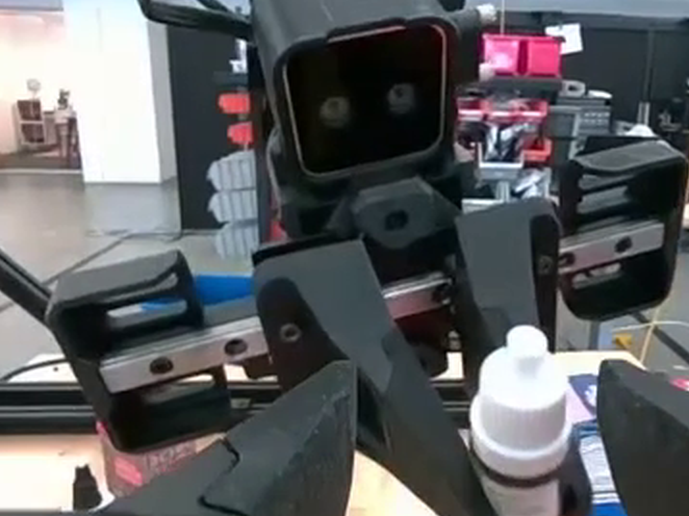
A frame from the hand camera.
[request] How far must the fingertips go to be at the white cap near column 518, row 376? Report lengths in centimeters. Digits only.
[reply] 1.1
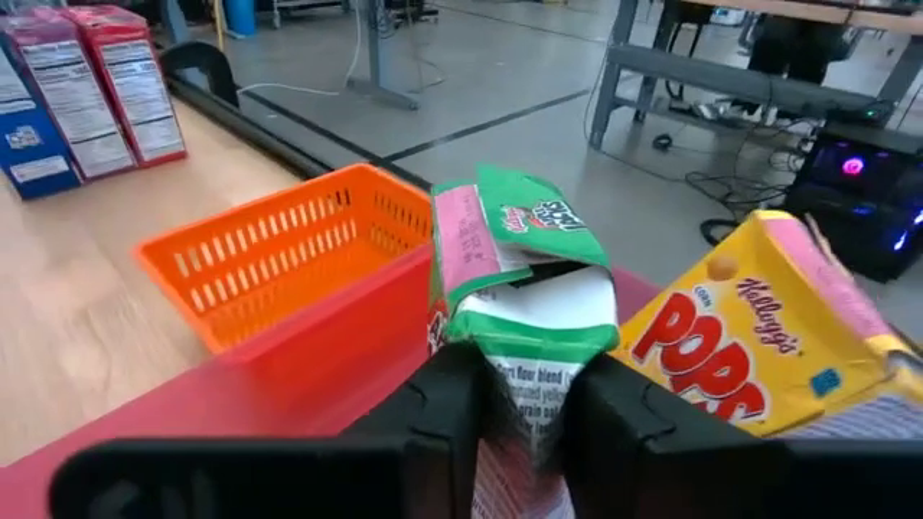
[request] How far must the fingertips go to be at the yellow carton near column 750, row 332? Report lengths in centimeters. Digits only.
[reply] 8.8
